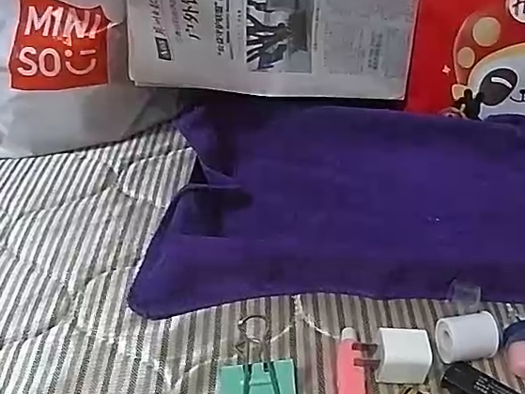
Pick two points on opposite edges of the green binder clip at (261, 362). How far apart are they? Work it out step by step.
Actual size: about 3.9 cm
Edge pixels: (222, 366), (292, 360)
Size in pixels = sqrt((292 - 222)^2 + (366 - 360)^2) = 70 px
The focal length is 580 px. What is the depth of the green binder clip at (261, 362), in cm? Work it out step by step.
Distance = focal length * actual size / size in pixels = 580 * 3.9 / 70 = 32.3 cm
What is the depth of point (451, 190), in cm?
48.9
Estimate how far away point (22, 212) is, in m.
0.441
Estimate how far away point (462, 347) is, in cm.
33.1
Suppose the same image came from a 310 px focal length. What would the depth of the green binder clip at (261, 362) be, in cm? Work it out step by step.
Distance = focal length * actual size / size in pixels = 310 * 3.9 / 70 = 17.3 cm
